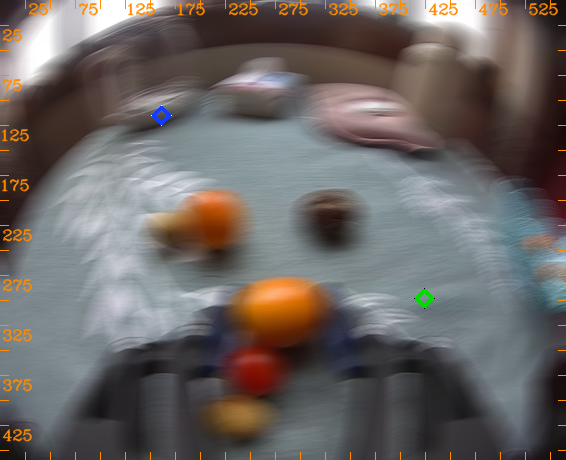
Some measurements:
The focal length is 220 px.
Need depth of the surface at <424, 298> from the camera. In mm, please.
126 mm
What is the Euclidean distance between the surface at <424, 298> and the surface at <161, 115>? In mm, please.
399 mm
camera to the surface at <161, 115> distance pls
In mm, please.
268 mm
